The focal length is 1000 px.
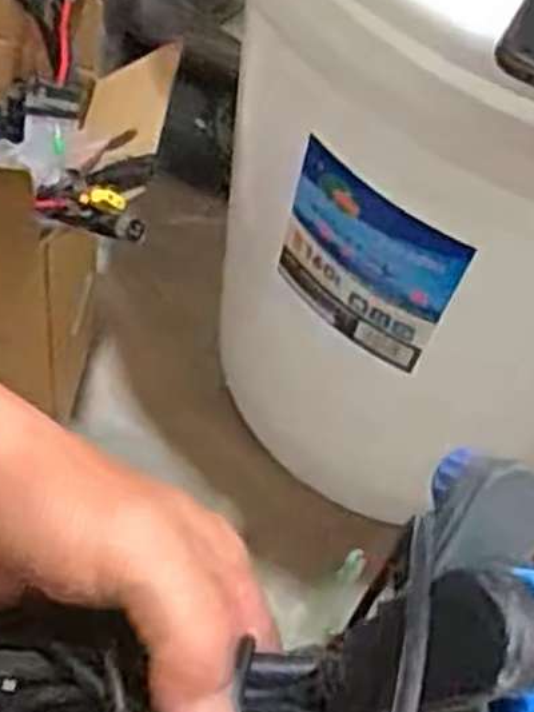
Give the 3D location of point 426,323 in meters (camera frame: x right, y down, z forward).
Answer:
(0.095, -0.020, 0.605)

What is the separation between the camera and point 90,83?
0.707 metres

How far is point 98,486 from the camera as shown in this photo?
28.8 cm

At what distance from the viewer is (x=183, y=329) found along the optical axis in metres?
0.948

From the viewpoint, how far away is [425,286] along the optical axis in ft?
1.865

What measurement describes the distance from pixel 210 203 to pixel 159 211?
0.182 ft

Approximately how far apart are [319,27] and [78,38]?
28.3 centimetres

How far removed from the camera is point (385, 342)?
2.074 ft

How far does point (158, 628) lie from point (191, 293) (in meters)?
0.691

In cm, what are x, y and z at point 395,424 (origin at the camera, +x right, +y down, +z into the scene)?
(10.8, 5.6, 87.1)

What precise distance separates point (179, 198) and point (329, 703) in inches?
29.86

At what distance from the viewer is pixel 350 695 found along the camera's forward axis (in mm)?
291

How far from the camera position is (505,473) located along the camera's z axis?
13.02 inches

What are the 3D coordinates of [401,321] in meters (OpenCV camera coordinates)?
(0.080, -0.022, 0.608)

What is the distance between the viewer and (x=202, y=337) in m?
0.945

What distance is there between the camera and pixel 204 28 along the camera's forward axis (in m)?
1.069
